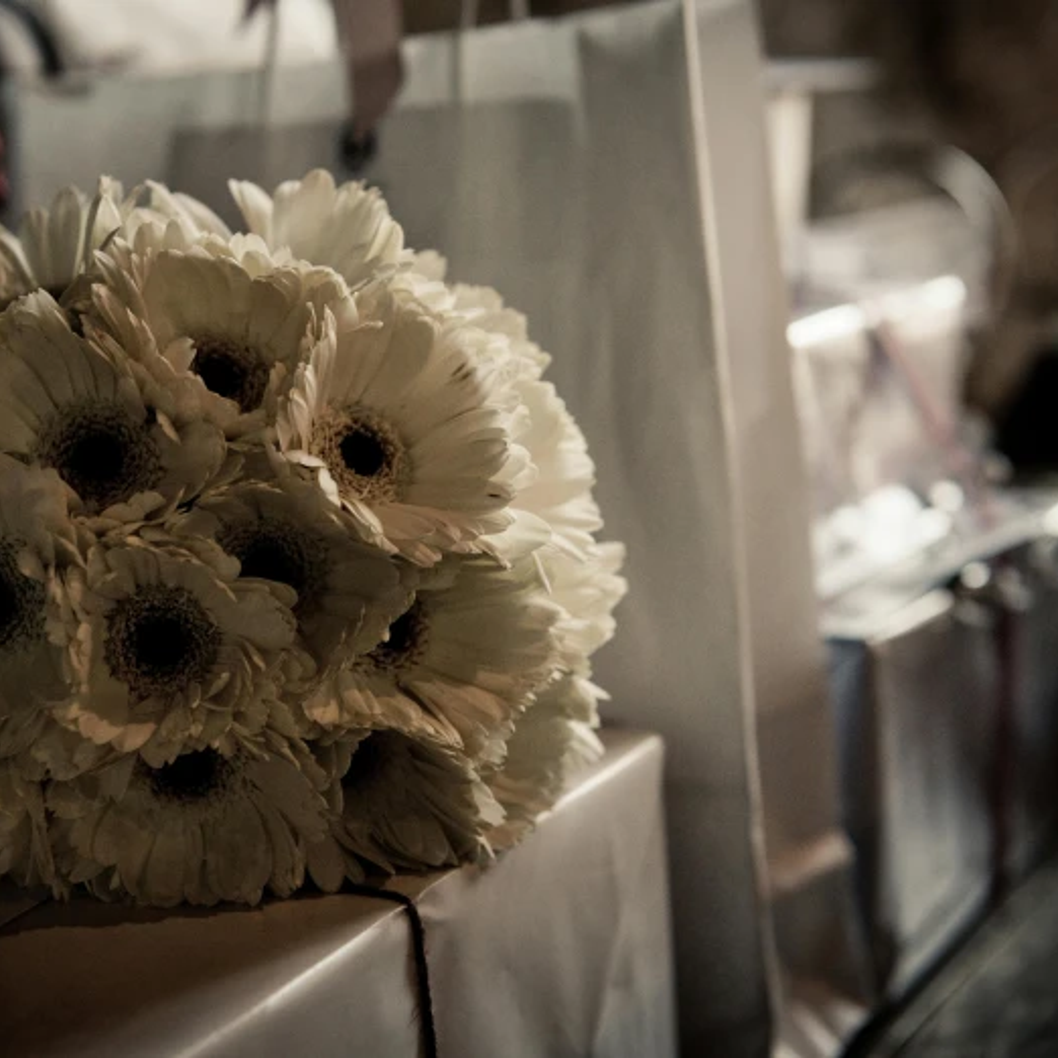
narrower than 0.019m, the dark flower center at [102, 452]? Nope
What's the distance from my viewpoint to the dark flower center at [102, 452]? 67cm
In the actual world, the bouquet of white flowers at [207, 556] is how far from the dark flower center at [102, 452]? 5cm
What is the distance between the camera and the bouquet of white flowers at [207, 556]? 65cm
